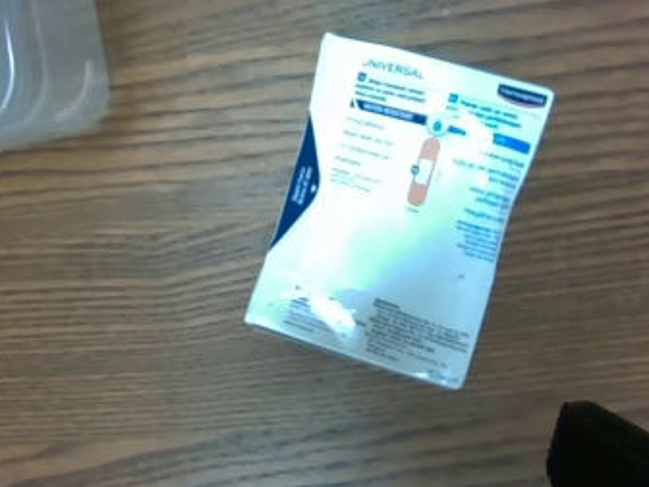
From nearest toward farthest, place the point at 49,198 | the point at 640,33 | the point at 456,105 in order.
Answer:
the point at 456,105
the point at 640,33
the point at 49,198

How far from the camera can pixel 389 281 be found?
8.75 inches

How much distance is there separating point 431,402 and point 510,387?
32 millimetres

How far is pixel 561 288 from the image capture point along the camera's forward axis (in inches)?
10.23

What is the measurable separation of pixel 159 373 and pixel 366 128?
0.142 metres

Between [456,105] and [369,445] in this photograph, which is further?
[369,445]

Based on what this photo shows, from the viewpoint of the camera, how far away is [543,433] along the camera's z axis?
0.267m

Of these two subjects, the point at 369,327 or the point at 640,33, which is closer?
the point at 369,327

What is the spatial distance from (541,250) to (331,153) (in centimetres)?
9.6

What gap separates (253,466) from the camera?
277 millimetres

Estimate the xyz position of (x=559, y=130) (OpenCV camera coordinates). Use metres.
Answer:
(0.089, -0.044, 0.252)

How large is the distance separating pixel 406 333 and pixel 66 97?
148mm

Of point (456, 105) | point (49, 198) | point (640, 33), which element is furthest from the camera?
point (49, 198)

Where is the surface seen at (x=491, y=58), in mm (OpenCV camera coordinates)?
(64, -72, 250)

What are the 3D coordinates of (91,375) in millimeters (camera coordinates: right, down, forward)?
(-105, 60, 276)

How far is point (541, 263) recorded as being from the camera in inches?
10.20

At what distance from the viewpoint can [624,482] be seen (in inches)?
3.27

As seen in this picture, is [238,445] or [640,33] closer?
[640,33]

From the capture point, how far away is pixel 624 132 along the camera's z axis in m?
0.251

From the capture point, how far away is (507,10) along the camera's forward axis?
24.8 cm

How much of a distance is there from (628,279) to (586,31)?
0.096 metres

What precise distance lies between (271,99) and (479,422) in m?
0.157

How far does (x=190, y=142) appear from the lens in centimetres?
26.1
